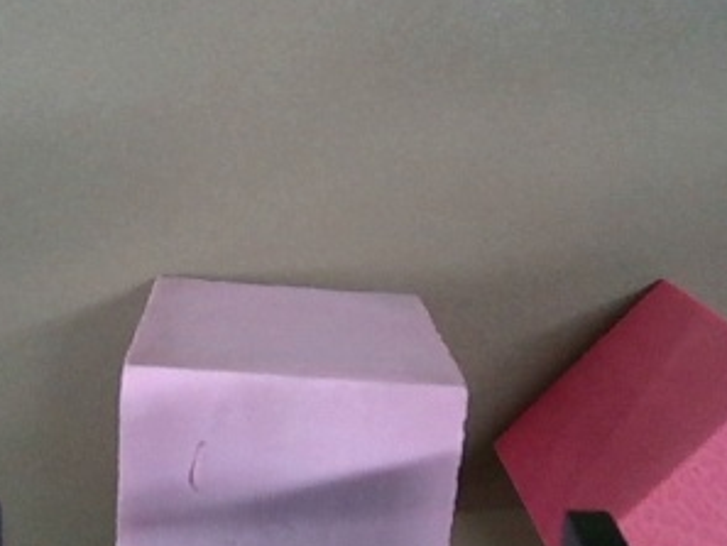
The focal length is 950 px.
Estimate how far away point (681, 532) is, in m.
0.183
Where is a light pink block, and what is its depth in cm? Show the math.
Location: (290, 417)
Opposite edges: (120, 467), (453, 482)
Apparent size = √((453 − 120)² + (482 − 467)²) = 333 px
Physical size ≈ 5.9 cm
Distance = focal length × physical size ÷ apparent size = 950 × 5.9 ÷ 333 = 16.8 cm
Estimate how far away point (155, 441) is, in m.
0.166
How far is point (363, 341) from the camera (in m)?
0.190
